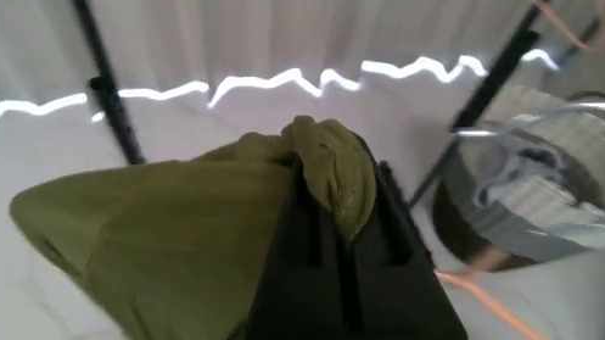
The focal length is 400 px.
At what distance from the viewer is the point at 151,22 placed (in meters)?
1.22

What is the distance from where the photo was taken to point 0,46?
115.7 cm

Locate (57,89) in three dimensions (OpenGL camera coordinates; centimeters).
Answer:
(-85.5, 28.1, -134.3)

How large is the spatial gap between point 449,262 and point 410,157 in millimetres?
403

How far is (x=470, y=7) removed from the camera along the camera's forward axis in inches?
57.82

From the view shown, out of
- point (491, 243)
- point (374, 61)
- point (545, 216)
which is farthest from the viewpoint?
point (374, 61)

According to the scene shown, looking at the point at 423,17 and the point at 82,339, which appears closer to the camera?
the point at 82,339

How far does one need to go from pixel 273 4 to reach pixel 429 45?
0.73 meters

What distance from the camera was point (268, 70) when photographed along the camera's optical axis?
1523 millimetres

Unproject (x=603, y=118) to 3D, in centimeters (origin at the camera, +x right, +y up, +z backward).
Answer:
(78.5, 13.4, -102.6)

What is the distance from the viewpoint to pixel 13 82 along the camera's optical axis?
1.28 meters

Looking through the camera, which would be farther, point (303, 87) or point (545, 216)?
point (303, 87)

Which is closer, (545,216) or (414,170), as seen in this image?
(545,216)

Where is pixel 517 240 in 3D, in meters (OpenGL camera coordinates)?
(0.576, -0.188, -1.064)

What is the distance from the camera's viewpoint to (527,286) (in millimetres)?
1249

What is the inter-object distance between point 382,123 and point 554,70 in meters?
0.86

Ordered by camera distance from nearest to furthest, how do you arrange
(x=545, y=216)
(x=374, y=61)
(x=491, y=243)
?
(x=545, y=216) < (x=491, y=243) < (x=374, y=61)

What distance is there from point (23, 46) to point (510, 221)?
149.2cm

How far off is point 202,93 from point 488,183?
41.32 inches

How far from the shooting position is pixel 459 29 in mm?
1560

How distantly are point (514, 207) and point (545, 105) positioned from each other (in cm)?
31.9

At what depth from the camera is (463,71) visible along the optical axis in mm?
1743

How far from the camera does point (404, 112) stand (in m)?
1.59
